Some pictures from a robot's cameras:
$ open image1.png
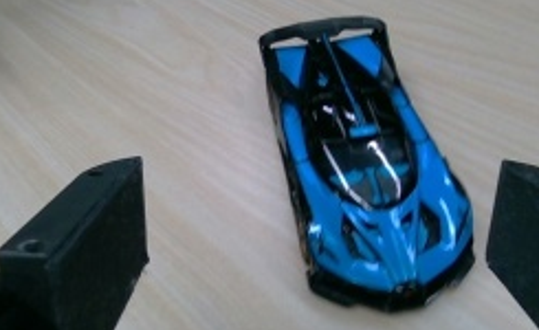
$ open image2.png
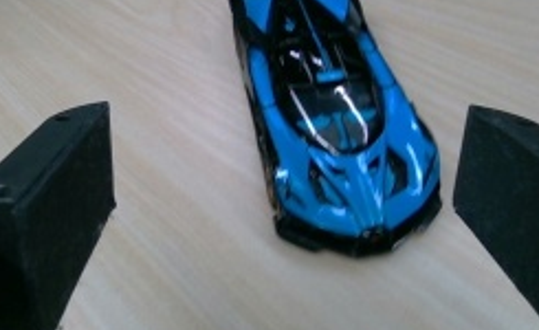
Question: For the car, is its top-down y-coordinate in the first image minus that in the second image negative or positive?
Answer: positive

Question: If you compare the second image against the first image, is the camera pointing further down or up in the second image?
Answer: down

